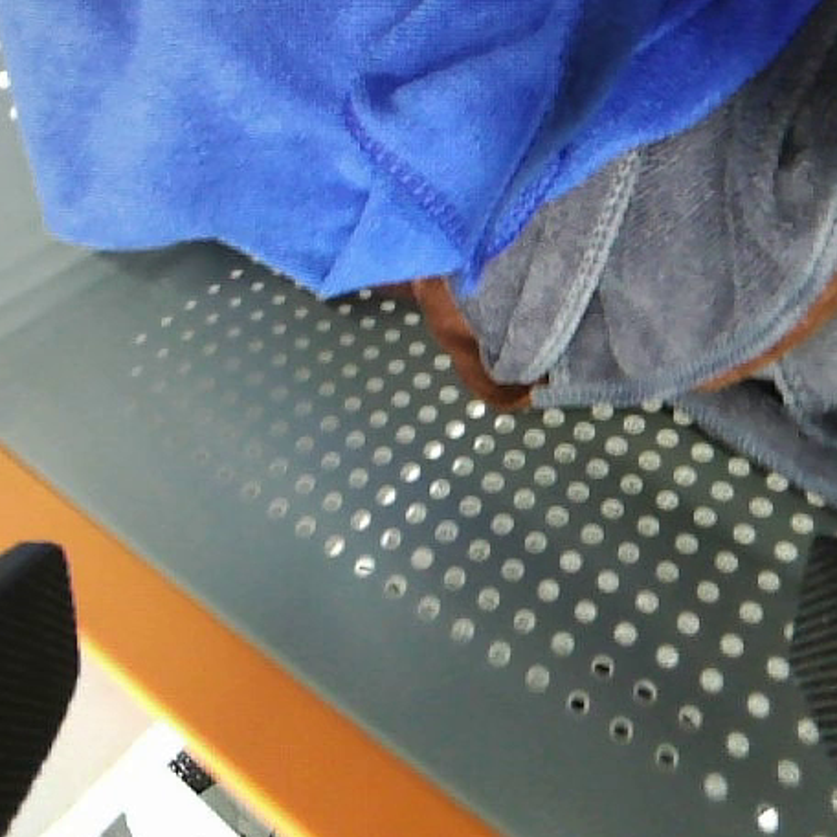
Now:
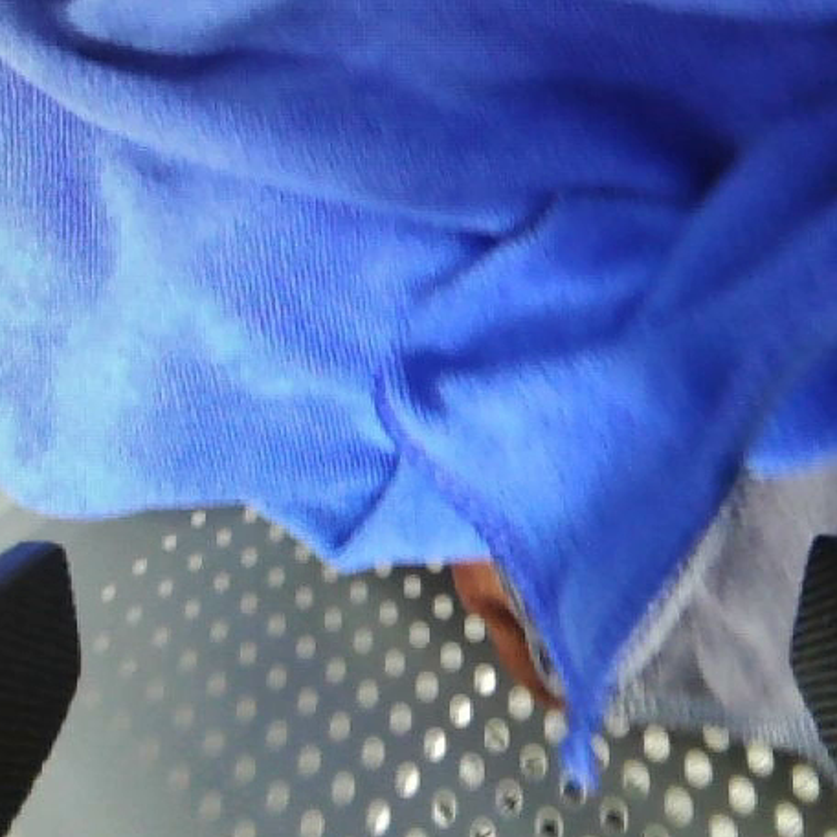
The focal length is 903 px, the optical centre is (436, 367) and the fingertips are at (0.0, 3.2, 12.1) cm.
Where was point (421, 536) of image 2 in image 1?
[390, 256]
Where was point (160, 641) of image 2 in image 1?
[184, 371]
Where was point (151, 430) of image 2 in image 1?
[171, 167]
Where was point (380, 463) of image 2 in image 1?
[355, 197]
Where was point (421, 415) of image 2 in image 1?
[379, 116]
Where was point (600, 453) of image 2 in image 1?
[509, 121]
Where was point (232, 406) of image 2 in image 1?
[235, 144]
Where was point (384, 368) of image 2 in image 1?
[352, 89]
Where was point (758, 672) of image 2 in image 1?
[653, 341]
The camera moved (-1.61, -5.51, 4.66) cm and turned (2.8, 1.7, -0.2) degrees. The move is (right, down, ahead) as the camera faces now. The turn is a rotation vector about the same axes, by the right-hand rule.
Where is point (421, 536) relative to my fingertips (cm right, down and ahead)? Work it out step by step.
Same point in image 1: (390, 256)
Lens distortion: small
Corrected for the turn = (390, 256) rotated by (-2.8, -1.7, 0.2) degrees = (364, 300)
Shift in y = 300 - 536 = -236 px
Pixels from centre = 300 - 367 = -67 px
Depth = (focal length * move down - pixels from centre * move ahead) / shift = (903 * (-5.51) - (-67) * 4.66) / (-236) = (-4975.53 - (-312.22)) / (-236) = -4663.31 / (-236) = 19.8 cm
Right of the camera = (x - centre x) * depth / focal length = (421 - 436) * 19.8 / 903 = -0.3 cm
Down from the camera = (y - centre y) * depth / focal length = (536 - 367) * 19.8 / 903 = 3.7 cm
From the fingertips = (right, down, depth) - fingertips = (-0.3, 3.7, 19.8) - (0.0, 3.2, 12.1) = (-0.3, 0.5, 7.7) cm
Would the fingertips close on that exact spot? no
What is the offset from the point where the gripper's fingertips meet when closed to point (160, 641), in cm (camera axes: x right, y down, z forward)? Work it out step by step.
Same point in image 1: (184, 371)
Lens distortion: small
Corrected for the turn = (184, 371) rotated by (-2.8, -1.7, 0.2) degrees = (154, 414)
Shift in y = 414 - 641 = -227 px
Pixels from centre = 414 - 367 = 47 px
Depth = (focal length * move down - pixels from centre * move ahead) / shift = (903 * (-5.51) - 47 * 4.66) / (-227) = (-4975.53 - 219.02) / (-227) = -5194.55 / (-227) = 22.9 cm
Right of the camera = (x - centre x) * depth / focal length = (160 - 436) * 22.9 / 903 = -7.0 cm
Down from the camera = (y - centre y) * depth / focal length = (641 - 367) * 22.9 / 903 = 6.9 cm
From the fingertips = (right, down, depth) - fingertips = (-7.0, 6.9, 22.9) - (0.0, 3.2, 12.1) = (-7.0, 3.7, 10.8) cm
Would the fingertips close on that exact spot? no
